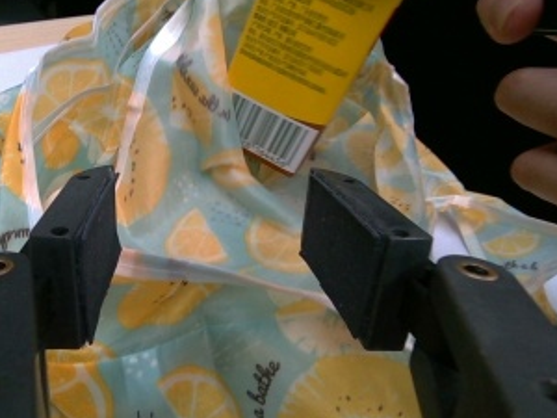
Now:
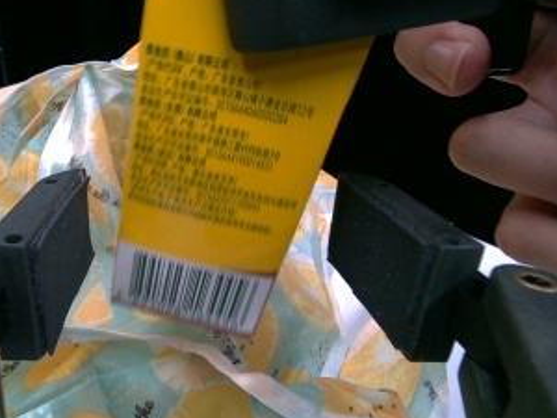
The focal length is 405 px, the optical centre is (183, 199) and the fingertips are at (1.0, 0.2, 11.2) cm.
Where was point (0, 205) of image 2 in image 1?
[86, 128]
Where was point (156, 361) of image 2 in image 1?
[283, 316]
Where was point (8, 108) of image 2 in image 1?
[123, 2]
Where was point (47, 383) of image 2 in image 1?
[151, 324]
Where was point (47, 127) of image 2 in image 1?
[153, 38]
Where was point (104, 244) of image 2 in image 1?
[202, 166]
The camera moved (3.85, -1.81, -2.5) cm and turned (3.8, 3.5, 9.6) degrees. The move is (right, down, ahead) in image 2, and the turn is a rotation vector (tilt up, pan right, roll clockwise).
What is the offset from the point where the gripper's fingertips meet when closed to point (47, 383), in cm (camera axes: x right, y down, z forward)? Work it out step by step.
Match in image 1: (151, 324)
Lens distortion: small
Corrected for the turn = (151, 324) rotated by (-3.8, -3.5, -9.6) degrees = (149, 361)
Shift in x = 149 − 47 = 102 px
Pixels from centre = 149 − 183 = -34 px
Depth = (focal length × move right − pixels from centre × move ahead) / shift = (405 × 3.85 − (-34) × (-2.5)) / 102 = (1559.25 − 85) / 102 = 1474.25 / 102 = 14.5 cm
Right of the camera = (x − centre x) × depth / focal length = (47 − 183) × 14.5 / 405 = -4.9 cm
Down from the camera = (y − centre y) × depth / focal length = (383 − 199) × 14.5 / 405 = 6.6 cm
From the fingertips = (right, down, depth) − fingertips = (-4.9, 6.6, 14.5) − (1.0, 0.2, 11.2) = (-5.9, 6.4, 3.3) cm
Between the fingers? no
